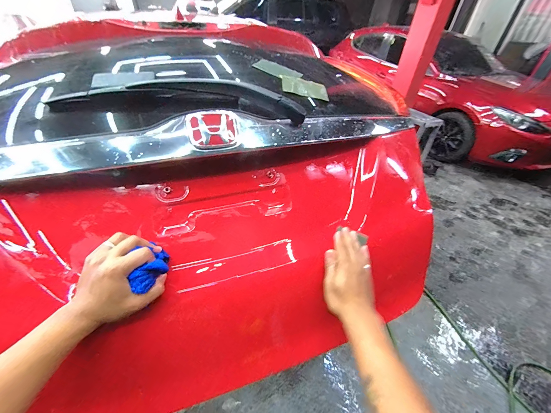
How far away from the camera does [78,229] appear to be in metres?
0.427

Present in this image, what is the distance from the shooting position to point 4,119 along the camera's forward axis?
0.617m

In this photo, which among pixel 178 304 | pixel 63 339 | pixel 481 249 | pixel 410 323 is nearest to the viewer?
pixel 63 339

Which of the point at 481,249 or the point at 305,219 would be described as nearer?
the point at 305,219

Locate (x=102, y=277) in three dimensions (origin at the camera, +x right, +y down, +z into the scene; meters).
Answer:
(-0.245, 0.100, 0.341)

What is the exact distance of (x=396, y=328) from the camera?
4.942 ft

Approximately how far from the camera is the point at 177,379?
430 millimetres

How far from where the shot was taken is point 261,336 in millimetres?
479

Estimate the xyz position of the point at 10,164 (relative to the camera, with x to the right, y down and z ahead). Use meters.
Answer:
(-0.449, -0.072, 0.408)

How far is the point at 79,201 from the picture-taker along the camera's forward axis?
0.426 metres

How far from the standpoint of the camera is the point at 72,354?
37.2 centimetres

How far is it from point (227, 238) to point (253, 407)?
46.82 inches

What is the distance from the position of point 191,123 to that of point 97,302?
325 millimetres

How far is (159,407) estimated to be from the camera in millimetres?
417

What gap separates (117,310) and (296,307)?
12.43 inches

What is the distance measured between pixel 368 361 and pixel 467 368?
156.6cm

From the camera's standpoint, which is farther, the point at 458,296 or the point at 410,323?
the point at 458,296

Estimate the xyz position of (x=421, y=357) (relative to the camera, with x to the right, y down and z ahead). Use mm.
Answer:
(861, 891, 1419)

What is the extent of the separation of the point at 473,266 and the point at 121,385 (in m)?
2.489

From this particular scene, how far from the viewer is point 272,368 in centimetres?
46.5

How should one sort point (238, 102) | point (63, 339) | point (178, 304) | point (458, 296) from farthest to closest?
1. point (458, 296)
2. point (238, 102)
3. point (178, 304)
4. point (63, 339)

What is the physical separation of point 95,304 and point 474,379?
6.125ft

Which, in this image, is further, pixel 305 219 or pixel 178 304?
pixel 305 219
